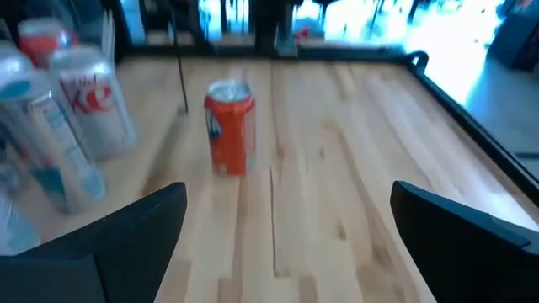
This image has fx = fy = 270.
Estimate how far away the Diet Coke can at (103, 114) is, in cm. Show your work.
Physical span ≈ 17.1 cm
Opposite edges: (72, 48), (121, 152)
Span in the image = sqrt((121 - 72)^2 + (152 - 48)^2) = 115 px
Distance from the camera = focal length * physical span / span in the image = 270 * 17.1 / 115 = 40.1 cm
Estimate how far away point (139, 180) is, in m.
0.431
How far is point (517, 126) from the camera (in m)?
2.393
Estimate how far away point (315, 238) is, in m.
0.359
